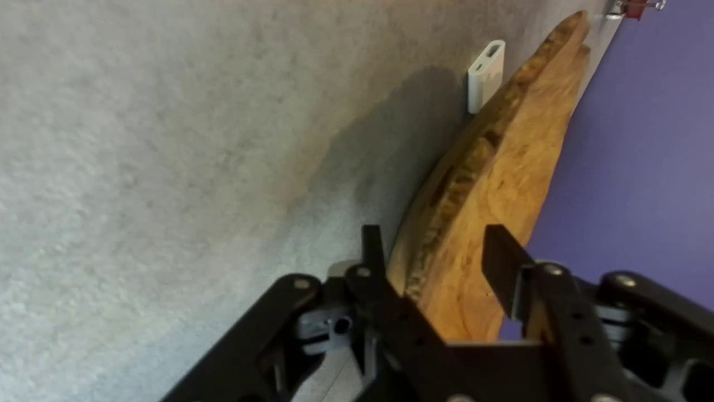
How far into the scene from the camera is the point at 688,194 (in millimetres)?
546

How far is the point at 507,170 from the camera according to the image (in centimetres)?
29.0

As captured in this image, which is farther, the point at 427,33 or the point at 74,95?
the point at 427,33

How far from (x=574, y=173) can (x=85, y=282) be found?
65.0 centimetres

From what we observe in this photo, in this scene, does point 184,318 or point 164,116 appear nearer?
point 164,116

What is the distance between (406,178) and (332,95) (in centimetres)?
8.2

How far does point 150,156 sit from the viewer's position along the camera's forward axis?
3.64 inches

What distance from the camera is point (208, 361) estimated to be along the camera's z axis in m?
0.088

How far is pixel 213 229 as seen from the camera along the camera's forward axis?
11.5cm

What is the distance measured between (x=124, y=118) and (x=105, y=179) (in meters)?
0.013

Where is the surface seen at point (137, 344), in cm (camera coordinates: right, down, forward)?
(-5.7, 3.7, 10.6)

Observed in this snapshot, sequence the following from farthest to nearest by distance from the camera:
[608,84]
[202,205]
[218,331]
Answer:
[608,84]
[218,331]
[202,205]

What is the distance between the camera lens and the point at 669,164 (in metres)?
0.573

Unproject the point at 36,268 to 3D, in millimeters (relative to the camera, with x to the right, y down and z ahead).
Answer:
(-63, 13, 81)

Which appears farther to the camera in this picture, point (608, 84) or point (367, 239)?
point (608, 84)

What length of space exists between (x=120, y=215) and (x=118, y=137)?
0.018m

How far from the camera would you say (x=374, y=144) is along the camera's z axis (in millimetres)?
172

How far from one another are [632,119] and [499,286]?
61.9cm

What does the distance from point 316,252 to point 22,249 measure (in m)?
0.097

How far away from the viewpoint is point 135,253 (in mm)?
97

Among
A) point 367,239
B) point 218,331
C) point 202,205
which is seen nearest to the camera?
point 202,205

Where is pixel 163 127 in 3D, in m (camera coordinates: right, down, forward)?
(-0.044, -0.017, 0.093)

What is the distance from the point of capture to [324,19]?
123 millimetres
